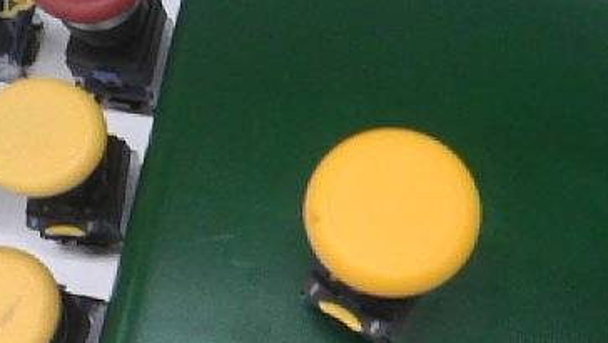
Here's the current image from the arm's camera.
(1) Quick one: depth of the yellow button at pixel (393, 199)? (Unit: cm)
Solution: 20.3 centimetres or so.
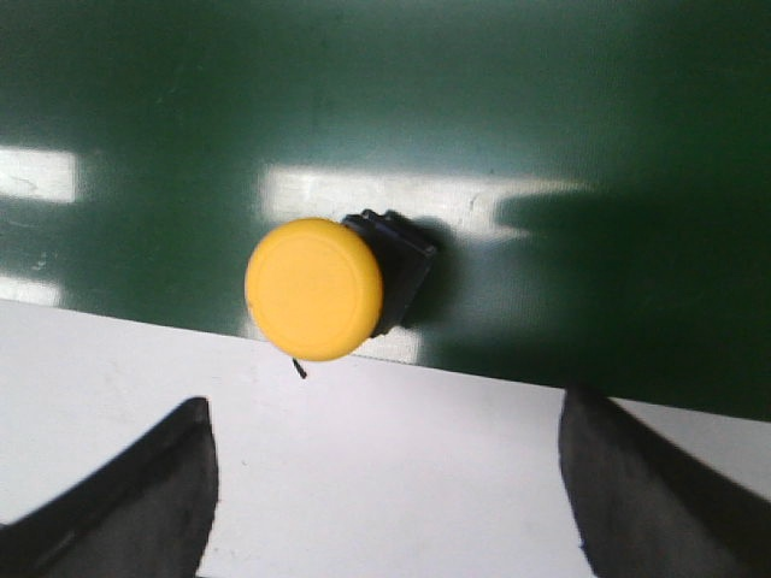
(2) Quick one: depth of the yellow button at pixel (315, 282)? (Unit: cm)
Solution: 14.7 centimetres or so.
